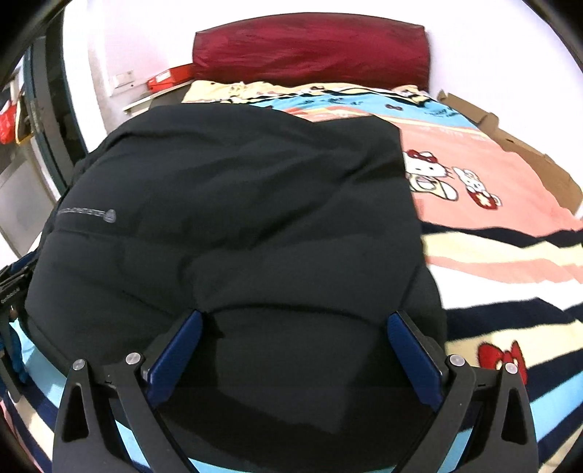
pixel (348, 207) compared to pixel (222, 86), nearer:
pixel (348, 207)
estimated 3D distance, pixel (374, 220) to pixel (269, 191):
6.6 cm
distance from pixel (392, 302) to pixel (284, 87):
133.6 cm
